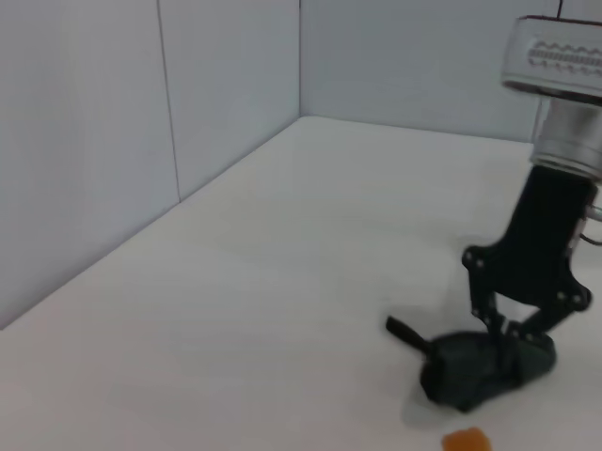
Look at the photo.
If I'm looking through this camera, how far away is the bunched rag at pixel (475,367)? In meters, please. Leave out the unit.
0.412

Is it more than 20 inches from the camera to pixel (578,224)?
no

